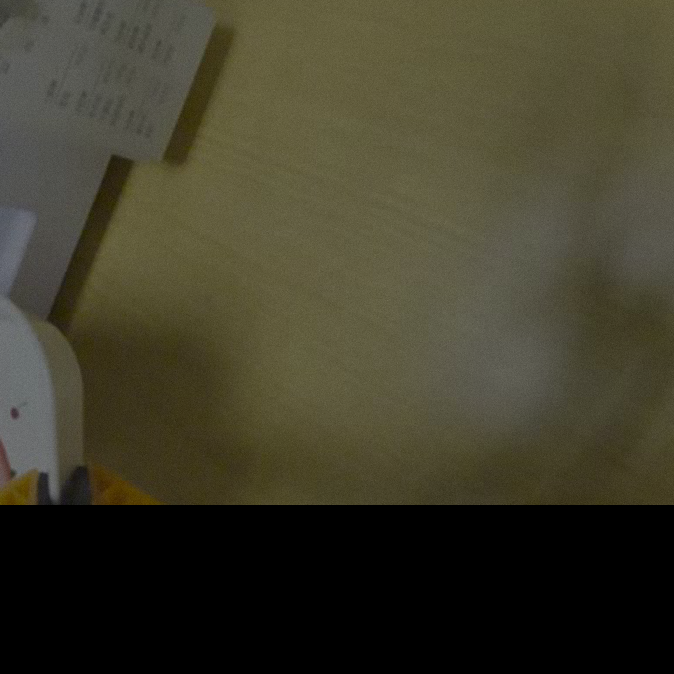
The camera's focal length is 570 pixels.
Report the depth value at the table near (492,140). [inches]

Around 7.5 inches

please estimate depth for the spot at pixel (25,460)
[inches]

Around 5.6 inches

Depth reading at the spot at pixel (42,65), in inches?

Around 6.0 inches

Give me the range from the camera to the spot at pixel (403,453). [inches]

Around 7.4 inches

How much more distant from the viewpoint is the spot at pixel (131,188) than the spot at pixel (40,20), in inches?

Around 4.3 inches

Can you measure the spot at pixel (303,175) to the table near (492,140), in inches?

Around 3.0 inches

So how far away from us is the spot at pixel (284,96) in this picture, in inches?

Around 8.9 inches

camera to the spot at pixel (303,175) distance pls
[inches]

Around 8.6 inches

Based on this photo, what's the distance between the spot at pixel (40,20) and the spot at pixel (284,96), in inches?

Around 4.2 inches

